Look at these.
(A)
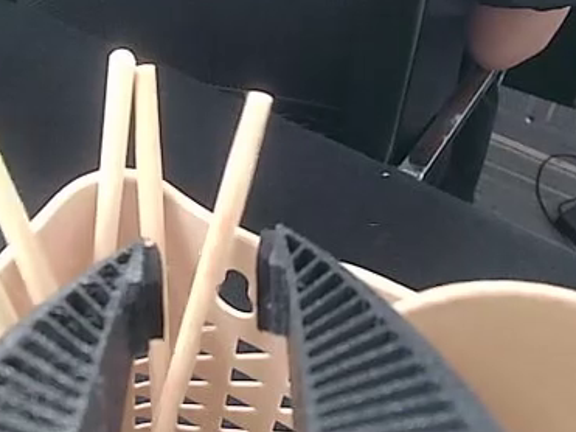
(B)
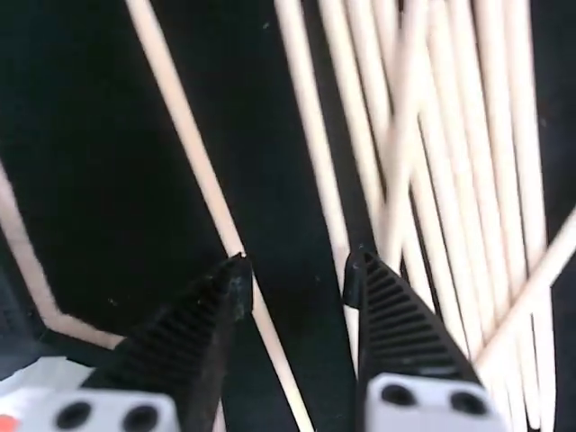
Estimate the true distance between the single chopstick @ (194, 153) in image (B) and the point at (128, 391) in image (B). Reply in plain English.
Looks like 2.8 inches.

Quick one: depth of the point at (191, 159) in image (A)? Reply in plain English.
14.9 inches or so.

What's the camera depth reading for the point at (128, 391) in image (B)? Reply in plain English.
Roughly 3.1 inches.

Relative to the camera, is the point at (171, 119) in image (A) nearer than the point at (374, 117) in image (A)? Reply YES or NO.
YES.

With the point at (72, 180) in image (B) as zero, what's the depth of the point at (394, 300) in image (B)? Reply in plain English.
Depth difference is -1.0 inches.

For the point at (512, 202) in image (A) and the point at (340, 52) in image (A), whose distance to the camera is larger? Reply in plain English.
The point at (512, 202) in image (A) is more distant.

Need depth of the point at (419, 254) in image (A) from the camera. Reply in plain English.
I'd estimate 14.1 inches.

